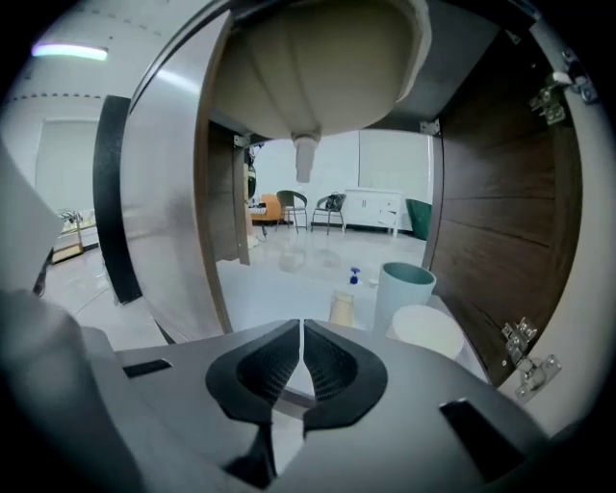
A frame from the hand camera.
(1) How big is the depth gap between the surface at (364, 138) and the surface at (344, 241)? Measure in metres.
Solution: 0.63 metres.
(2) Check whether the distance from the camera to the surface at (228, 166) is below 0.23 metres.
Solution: No.
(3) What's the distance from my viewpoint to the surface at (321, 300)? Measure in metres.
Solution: About 0.32 metres from the camera.
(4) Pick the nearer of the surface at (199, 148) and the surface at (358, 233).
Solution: The surface at (199, 148), it seems.
